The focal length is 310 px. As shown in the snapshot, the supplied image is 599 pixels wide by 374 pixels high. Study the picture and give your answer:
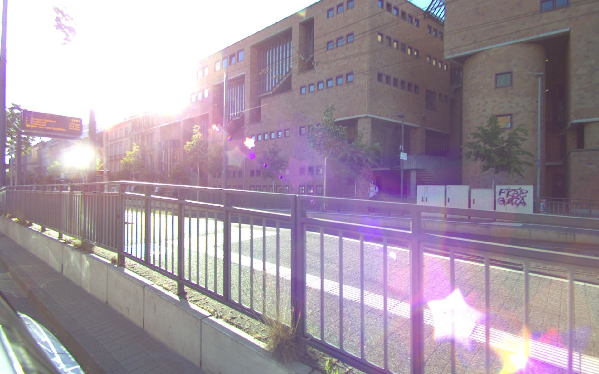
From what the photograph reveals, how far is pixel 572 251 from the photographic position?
7259 mm

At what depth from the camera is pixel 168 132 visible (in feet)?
188

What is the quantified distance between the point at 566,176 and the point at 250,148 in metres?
32.2

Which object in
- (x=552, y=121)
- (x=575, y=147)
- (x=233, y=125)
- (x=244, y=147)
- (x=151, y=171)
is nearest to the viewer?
(x=575, y=147)

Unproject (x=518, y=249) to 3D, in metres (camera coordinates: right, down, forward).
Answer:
(5.39, 1.49, 7.50)

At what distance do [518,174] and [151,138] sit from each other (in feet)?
191

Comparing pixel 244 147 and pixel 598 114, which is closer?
pixel 598 114

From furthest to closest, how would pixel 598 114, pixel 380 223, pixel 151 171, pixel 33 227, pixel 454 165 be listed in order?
1. pixel 151 171
2. pixel 454 165
3. pixel 598 114
4. pixel 380 223
5. pixel 33 227

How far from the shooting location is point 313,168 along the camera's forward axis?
33.3m

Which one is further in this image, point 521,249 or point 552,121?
point 552,121

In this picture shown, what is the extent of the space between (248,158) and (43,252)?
115 feet

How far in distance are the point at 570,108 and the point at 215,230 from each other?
28.6m

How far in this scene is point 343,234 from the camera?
9.69 metres

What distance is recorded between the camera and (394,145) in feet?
110

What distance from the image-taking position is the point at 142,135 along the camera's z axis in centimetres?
6030

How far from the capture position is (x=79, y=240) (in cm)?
533

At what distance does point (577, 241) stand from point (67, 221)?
470 inches

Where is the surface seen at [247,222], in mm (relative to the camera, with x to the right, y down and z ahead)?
(-2093, 1590, 13888)

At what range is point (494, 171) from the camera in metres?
20.7

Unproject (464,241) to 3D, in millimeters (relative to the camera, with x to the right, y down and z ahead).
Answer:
(4669, 1484, 8590)

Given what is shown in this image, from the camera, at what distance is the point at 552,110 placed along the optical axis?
28016mm

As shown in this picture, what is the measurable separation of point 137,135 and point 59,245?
62782 millimetres

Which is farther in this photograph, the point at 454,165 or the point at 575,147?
the point at 454,165
